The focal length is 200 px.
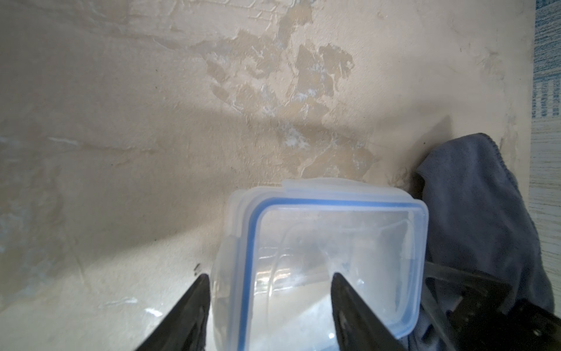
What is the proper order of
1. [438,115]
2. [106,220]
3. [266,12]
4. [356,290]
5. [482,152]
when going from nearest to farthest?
[106,220] → [266,12] → [356,290] → [482,152] → [438,115]

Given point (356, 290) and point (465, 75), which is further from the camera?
point (465, 75)

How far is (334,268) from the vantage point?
5.93 inches

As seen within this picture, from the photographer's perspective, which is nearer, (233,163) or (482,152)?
(233,163)

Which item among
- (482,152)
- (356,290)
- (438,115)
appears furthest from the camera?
(438,115)

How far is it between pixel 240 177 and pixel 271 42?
0.303 feet

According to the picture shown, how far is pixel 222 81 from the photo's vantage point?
0.415 ft

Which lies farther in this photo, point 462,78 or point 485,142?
point 462,78

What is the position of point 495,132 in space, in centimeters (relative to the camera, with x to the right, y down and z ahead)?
(34.7, -5.4, 30.2)

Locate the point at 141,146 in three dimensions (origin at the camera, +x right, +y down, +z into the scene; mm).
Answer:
(-73, -13, 110)

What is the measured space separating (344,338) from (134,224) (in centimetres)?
11.6

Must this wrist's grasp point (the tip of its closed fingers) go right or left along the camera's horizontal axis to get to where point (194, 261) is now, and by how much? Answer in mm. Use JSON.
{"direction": "left", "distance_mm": 48}

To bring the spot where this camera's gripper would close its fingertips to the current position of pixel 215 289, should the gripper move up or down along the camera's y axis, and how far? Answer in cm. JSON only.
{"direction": "down", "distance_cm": 2.1}

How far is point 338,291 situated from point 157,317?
10.6 cm

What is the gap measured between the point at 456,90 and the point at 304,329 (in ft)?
1.02

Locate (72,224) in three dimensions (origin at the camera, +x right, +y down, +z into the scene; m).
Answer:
(-0.100, 0.026, 0.099)

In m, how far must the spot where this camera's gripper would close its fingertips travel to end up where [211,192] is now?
0.06

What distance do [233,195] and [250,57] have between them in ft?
0.29

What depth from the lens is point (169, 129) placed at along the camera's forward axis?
0.12m

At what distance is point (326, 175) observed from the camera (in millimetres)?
164

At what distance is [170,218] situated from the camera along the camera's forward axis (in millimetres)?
116

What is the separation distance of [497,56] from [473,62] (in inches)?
3.03

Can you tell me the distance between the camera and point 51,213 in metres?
0.10

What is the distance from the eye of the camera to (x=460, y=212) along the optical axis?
0.621ft

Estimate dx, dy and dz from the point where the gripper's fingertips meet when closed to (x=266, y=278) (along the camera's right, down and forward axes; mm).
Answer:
(-3, 17, 36)

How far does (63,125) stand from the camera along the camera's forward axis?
0.316 ft

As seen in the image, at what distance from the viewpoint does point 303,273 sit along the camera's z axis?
0.460ft
